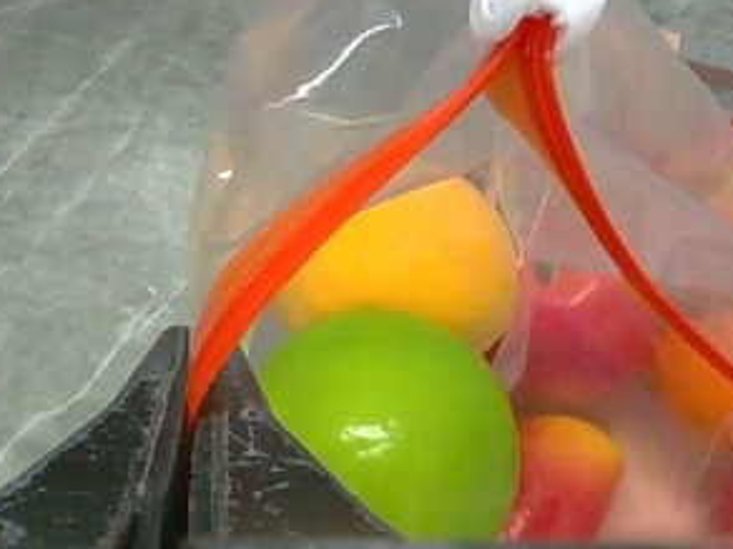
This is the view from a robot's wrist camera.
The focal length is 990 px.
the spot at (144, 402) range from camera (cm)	11.2
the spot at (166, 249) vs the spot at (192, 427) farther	spot at (166, 249)
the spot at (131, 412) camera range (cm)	10.8
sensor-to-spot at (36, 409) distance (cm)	43.8
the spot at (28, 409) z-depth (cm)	43.7
